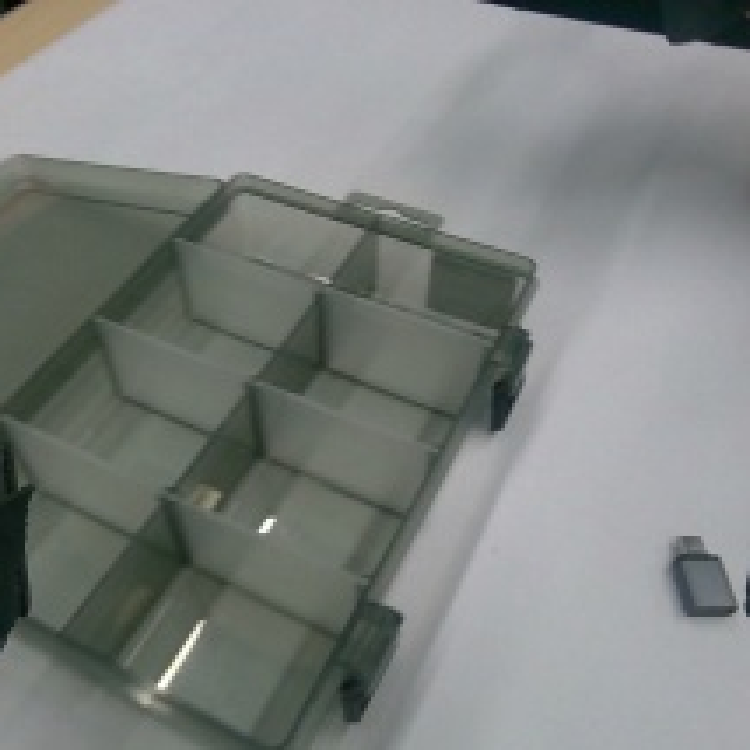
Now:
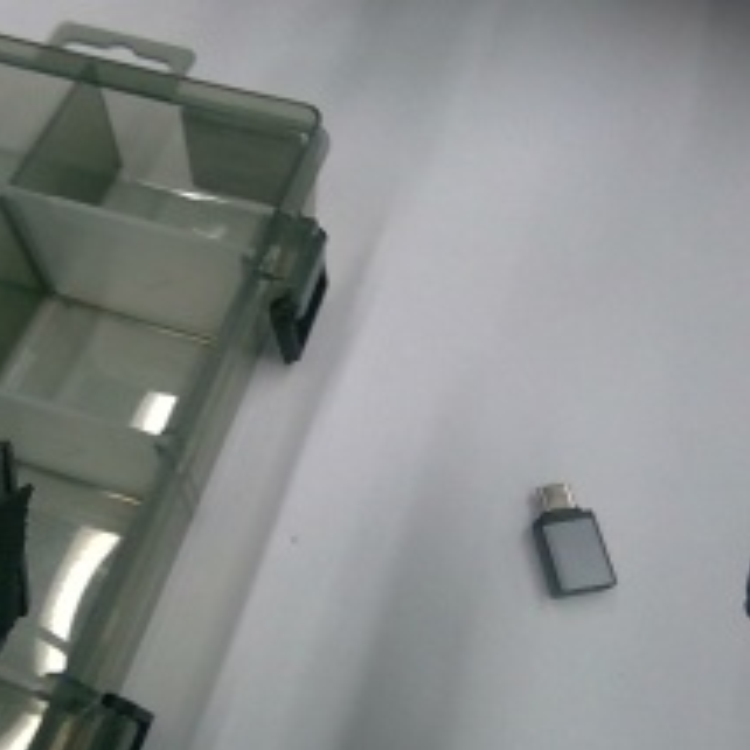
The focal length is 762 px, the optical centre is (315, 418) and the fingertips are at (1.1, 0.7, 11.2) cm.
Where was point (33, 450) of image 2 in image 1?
[317, 459]
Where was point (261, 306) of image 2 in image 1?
[487, 384]
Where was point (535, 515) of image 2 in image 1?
[674, 556]
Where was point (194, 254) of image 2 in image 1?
[449, 342]
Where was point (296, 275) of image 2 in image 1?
[513, 366]
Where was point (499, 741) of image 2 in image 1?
[644, 707]
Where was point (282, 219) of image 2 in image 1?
[506, 328]
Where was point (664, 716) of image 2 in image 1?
out of view
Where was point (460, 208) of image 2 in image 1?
[622, 343]
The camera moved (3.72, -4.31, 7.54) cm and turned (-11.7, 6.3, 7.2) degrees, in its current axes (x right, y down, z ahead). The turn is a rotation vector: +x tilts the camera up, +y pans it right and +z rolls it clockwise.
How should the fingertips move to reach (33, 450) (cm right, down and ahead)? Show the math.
Match in image 1: (317, 459)
Lens distortion: small
Corrected for the turn = (317, 459) rotated by (11.7, -6.3, -7.2) degrees = (228, 307)
Parallax in x = 228 − 33 = 195 px
Pixels from centre = 228 − 315 = -87 px
Depth = (focal length × move right − pixels from centre × move ahead) ÷ parallax = (762 × 3.72 − (-87) × 7.54) ÷ 195 = (2834.64 − (-655.98)) ÷ 195 = 3490.62 ÷ 195 = 17.9 cm
Right of the camera = (x − centre x) × depth ÷ focal length = (33 − 315) × 17.9 ÷ 762 = -6.6 cm
Down from the camera = (y − centre y) × depth ÷ focal length = (450 − 418) × 17.9 ÷ 762 = 0.8 cm
From the fingertips = (right, down, depth) − fingertips = (-6.6, 0.8, 17.9) − (1.1, 0.7, 11.2) = (-7.7, 0.1, 6.7) cm
Would closing now pinch that exact spot? no
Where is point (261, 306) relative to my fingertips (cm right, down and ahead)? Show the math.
Match in image 1: (487, 384)
Lens distortion: small
Corrected for the turn = (487, 384) rotated by (11.7, -6.3, -7.2) degrees = (389, 210)
Parallax in x = 389 − 261 = 128 px
Pixels from centre = 389 − 315 = 74 px
Depth = (focal length × move right − pixels from centre × move ahead) ÷ parallax = (762 × 3.72 − 74 × 7.54) ÷ 128 = (2834.64 − 557.96) ÷ 128 = 2276.68 ÷ 128 = 17.8 cm
Right of the camera = (x − centre x) × depth ÷ focal length = (261 − 315) × 17.8 ÷ 762 = -1.3 cm
Down from the camera = (y − centre y) × depth ÷ focal length = (306 − 418) × 17.8 ÷ 762 = -2.6 cm
From the fingertips = (right, down, depth) − fingertips = (-1.3, -2.6, 17.8) − (1.1, 0.7, 11.2) = (-2.4, -3.3, 6.6) cm
Would closing now pinch that exact spot? no
